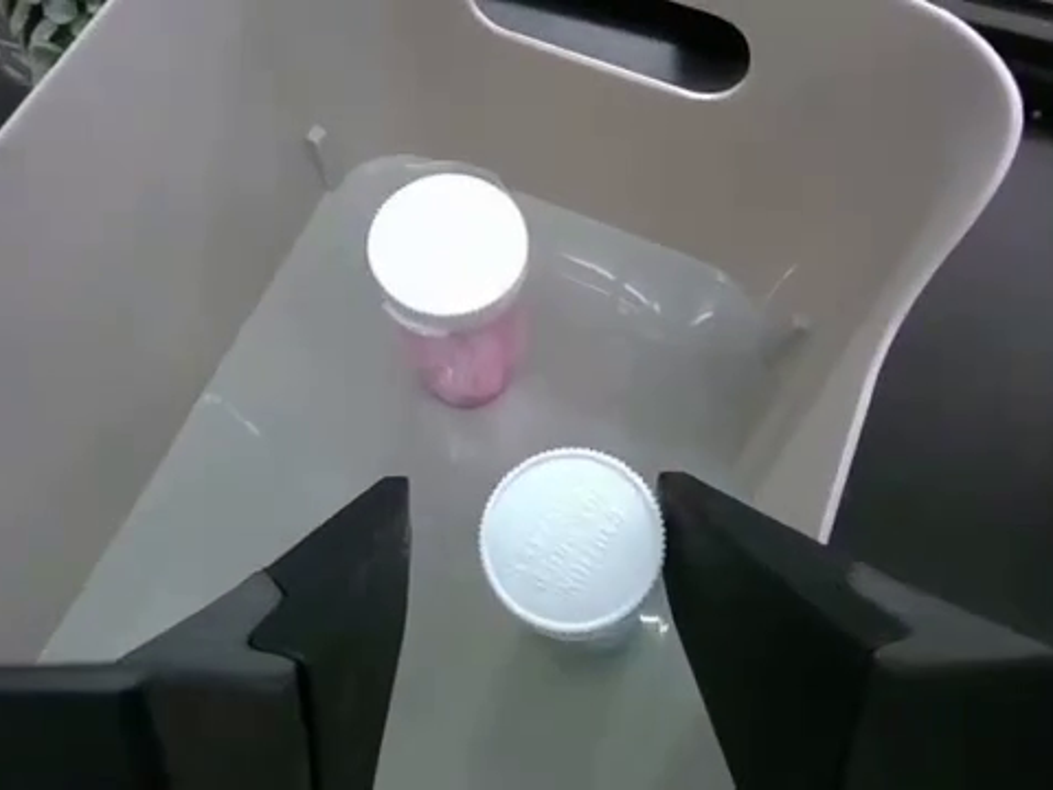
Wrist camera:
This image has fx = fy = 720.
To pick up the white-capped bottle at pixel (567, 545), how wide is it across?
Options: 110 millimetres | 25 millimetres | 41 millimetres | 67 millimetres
25 millimetres
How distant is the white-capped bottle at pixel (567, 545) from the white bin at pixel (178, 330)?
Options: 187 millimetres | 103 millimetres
103 millimetres
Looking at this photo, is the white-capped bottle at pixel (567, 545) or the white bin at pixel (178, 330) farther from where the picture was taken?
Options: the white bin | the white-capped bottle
the white bin
